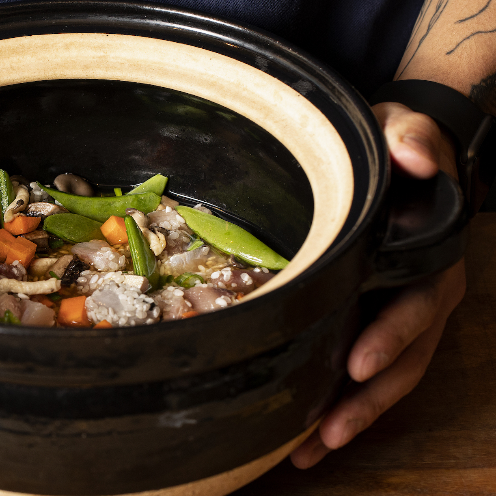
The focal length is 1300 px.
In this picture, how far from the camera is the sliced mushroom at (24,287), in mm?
Approximately 557 mm
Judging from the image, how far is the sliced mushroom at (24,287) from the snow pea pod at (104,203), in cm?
Approximately 6.8 cm
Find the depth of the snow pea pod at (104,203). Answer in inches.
Approximately 23.7 in
